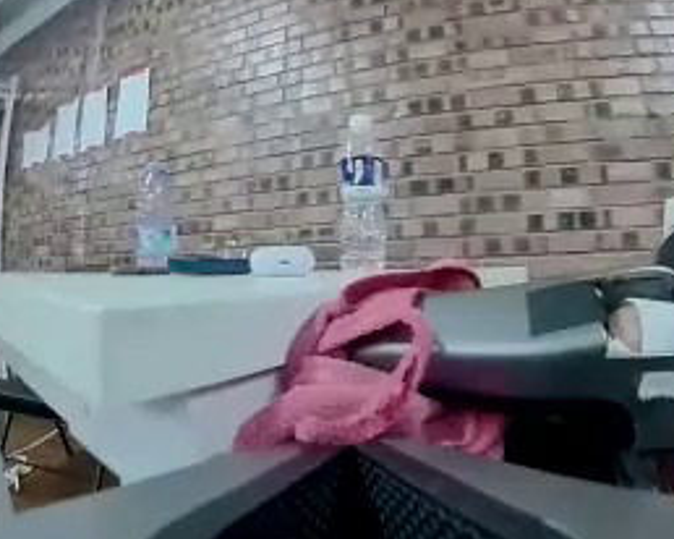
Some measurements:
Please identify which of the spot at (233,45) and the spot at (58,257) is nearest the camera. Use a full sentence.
In the depth comparison of the spot at (233,45) and the spot at (58,257), the closer one is the spot at (233,45).

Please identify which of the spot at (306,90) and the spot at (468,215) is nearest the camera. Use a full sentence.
In the depth comparison of the spot at (306,90) and the spot at (468,215), the closer one is the spot at (468,215).

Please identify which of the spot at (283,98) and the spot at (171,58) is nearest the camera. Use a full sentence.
In the depth comparison of the spot at (283,98) and the spot at (171,58), the closer one is the spot at (283,98).

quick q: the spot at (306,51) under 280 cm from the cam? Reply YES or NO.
YES

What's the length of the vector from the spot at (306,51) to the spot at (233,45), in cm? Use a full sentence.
distance from the spot at (306,51) to the spot at (233,45) is roughly 33 cm

